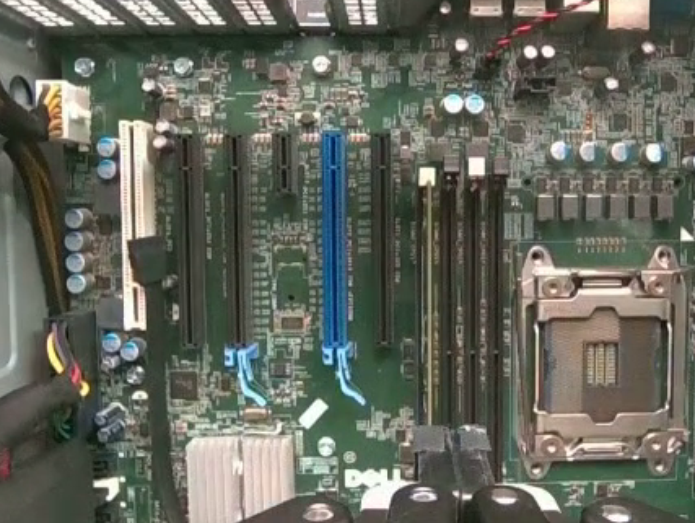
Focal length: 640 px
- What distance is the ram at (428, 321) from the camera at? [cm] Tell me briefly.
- Along the camera's viewing axis, the ram at (428, 321) is 27.7cm out.
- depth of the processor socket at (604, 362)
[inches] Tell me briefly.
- Along the camera's viewing axis, the processor socket at (604, 362) is 10.8in out.
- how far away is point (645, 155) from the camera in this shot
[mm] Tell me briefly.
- Point (645, 155) appears at a camera distance of 262mm.
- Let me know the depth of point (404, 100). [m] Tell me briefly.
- In this image, the depth of point (404, 100) is roughly 0.275m.
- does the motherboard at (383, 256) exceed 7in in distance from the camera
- Yep
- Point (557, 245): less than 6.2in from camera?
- Nope
